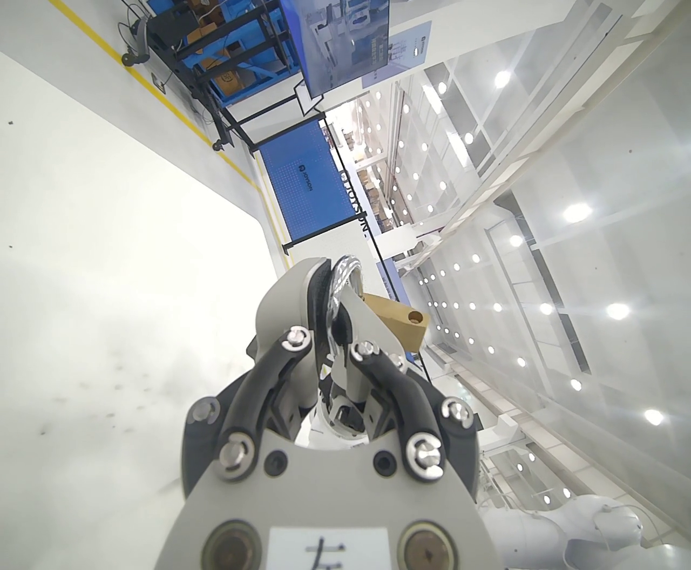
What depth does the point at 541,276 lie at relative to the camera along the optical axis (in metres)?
5.900

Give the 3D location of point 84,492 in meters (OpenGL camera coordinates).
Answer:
(-0.184, -0.151, -0.168)

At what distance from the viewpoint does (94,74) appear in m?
1.150

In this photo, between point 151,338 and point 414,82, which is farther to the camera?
point 414,82

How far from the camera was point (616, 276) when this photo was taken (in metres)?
4.532

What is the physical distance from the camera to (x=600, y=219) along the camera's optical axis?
455.0 centimetres

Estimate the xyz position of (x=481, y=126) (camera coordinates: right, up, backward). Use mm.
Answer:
(3225, 3504, -5499)

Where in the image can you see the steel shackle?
(341, 272)

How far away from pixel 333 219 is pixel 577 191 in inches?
201.67

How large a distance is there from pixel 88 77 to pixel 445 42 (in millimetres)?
3379

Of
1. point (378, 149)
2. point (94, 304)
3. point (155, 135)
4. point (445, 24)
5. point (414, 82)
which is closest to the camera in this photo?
point (94, 304)

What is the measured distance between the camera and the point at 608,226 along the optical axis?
4447 millimetres

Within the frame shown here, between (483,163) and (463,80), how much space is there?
1825mm

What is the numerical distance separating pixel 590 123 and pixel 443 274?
199.47 inches

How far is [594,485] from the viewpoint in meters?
4.659

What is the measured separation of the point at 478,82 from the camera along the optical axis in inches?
203.68

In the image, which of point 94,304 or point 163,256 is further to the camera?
point 163,256

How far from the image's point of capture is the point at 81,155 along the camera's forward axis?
0.254 metres
